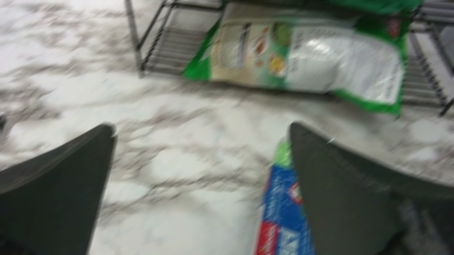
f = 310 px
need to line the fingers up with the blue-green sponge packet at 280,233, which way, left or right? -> right
